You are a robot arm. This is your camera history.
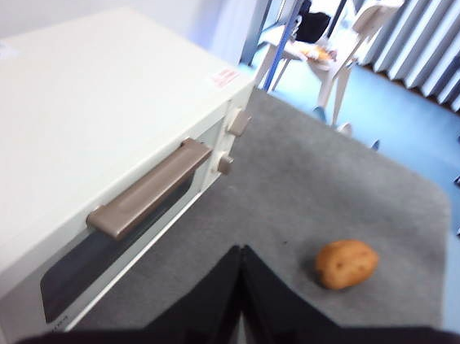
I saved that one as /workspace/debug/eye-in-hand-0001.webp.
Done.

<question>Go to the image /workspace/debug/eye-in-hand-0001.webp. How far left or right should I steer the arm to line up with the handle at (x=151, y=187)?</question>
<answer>0.074 m left</answer>
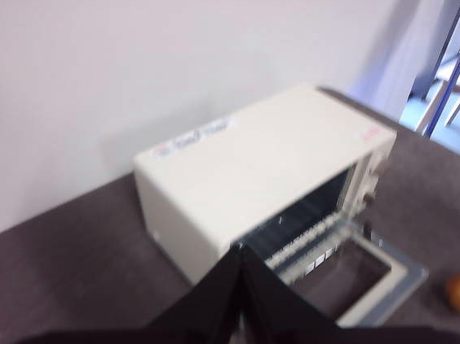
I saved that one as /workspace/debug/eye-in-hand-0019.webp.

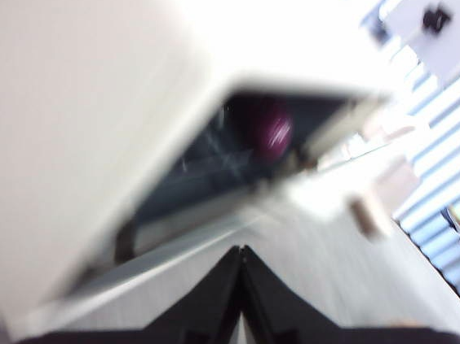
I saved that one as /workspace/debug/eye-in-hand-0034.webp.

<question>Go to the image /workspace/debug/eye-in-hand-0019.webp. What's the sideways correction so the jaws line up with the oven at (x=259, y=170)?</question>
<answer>0.025 m right</answer>
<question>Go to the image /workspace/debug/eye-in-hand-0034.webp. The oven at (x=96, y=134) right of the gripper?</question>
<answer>No</answer>
